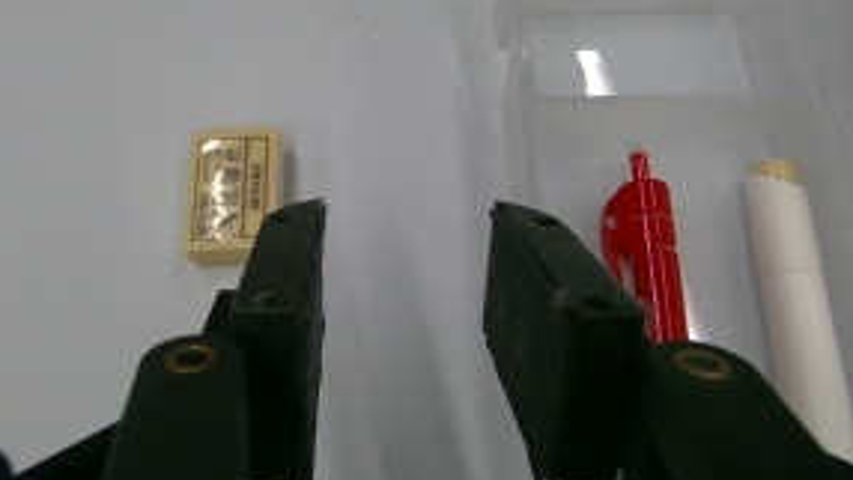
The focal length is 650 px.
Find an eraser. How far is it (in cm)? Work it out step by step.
Location: (234, 198)
Opposite edges: (234, 129), (234, 263)
Apparent size = 263 - 129 = 134 px
Real size: about 3.4 cm
Depth = focal length * real size / apparent size = 650 * 3.4 / 134 = 16.5 cm
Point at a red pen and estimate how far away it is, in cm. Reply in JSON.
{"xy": [642, 245], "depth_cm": 14.7}
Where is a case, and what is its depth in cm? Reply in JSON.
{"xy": [669, 73], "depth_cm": 17.7}
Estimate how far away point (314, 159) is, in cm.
17.4
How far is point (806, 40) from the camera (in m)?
0.160
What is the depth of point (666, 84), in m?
0.176
